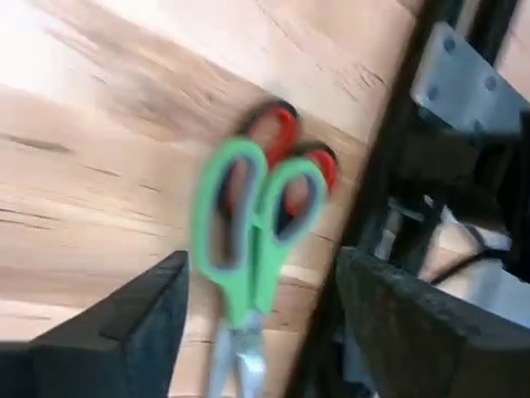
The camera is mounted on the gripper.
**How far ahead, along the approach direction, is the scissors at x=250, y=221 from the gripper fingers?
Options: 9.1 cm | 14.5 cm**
9.1 cm

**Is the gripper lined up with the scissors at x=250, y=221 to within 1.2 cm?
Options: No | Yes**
No

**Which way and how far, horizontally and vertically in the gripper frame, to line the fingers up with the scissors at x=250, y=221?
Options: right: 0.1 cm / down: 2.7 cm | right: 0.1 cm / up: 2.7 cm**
right: 0.1 cm / down: 2.7 cm

